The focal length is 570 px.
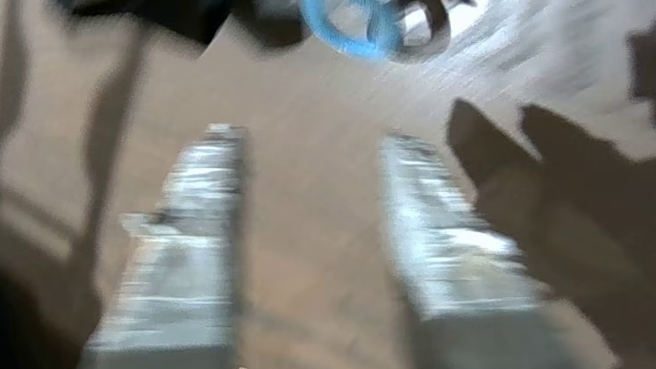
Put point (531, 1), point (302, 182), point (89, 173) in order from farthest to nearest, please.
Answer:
point (89, 173) > point (302, 182) > point (531, 1)

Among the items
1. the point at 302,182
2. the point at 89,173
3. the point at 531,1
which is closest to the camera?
the point at 531,1

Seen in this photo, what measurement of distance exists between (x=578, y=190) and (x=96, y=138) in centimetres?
26.8

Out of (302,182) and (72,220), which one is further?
(72,220)

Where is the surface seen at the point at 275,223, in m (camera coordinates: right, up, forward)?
(-0.030, -0.022, 0.313)

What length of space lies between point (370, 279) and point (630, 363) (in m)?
0.121

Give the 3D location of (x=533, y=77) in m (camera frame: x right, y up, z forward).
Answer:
(0.084, 0.044, 0.245)

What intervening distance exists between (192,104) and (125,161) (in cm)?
6.5

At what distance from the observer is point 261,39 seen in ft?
0.928

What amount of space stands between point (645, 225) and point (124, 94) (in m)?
0.272

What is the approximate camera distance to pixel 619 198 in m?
0.247

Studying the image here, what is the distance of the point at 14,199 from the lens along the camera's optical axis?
389 mm

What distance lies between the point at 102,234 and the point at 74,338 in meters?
0.101

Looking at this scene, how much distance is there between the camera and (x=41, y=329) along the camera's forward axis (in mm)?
419

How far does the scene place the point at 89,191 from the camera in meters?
0.358

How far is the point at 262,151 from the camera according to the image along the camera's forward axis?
302 mm

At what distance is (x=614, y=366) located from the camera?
269mm

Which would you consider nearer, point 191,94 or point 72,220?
point 191,94

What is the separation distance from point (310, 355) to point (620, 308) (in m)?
0.162

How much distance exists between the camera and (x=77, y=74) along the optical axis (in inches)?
13.10

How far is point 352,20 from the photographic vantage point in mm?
264

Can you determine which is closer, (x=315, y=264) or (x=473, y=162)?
(x=473, y=162)

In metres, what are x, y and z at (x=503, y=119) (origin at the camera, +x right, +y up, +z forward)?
(0.075, 0.028, 0.254)
